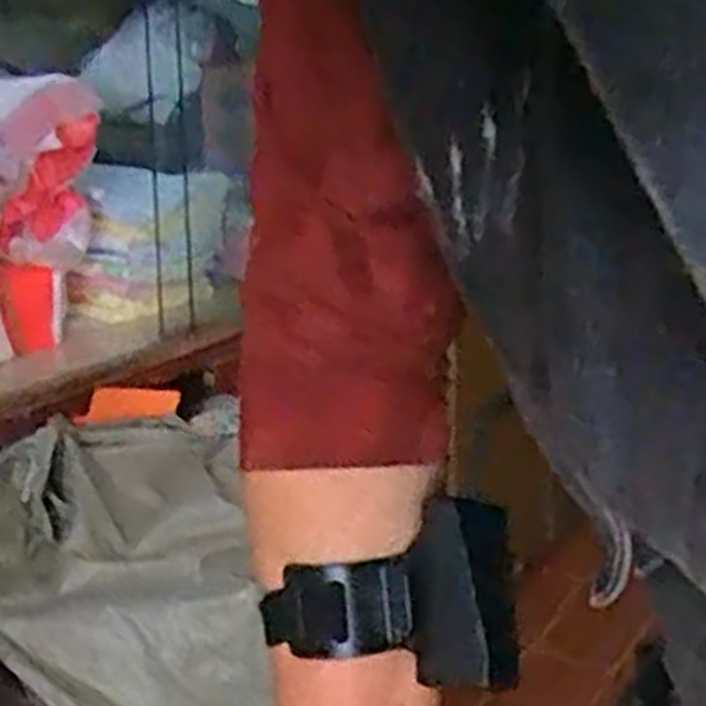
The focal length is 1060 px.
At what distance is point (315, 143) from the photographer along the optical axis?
358 millimetres

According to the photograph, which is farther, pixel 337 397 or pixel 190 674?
pixel 190 674

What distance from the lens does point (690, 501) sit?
0.778ft

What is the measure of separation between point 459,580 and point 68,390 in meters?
0.744

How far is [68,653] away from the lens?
94.9 cm

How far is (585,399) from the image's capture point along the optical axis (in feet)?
0.856

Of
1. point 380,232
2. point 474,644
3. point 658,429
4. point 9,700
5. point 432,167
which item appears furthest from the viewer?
point 9,700

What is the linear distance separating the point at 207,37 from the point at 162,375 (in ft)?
1.729

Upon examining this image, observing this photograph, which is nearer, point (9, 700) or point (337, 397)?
point (337, 397)

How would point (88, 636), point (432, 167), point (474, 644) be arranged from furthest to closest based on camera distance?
point (88, 636), point (474, 644), point (432, 167)

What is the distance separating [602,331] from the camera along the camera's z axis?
246 mm

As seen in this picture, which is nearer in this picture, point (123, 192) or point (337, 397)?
point (337, 397)

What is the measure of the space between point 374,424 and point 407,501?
3.5cm

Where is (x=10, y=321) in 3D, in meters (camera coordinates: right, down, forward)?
(-0.377, -0.034, 1.139)

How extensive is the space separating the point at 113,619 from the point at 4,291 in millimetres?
396

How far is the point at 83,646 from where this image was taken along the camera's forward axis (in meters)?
0.947

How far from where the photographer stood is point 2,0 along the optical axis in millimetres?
1733

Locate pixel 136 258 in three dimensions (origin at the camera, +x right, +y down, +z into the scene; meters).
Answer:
(-0.269, -0.118, 1.301)

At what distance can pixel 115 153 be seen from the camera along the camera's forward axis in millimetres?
1314

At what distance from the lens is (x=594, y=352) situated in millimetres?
252

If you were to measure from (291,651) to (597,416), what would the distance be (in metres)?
0.206

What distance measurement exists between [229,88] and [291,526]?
43.09 inches

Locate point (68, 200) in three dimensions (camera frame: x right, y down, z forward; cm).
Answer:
(-33.3, -17.8, 121.2)
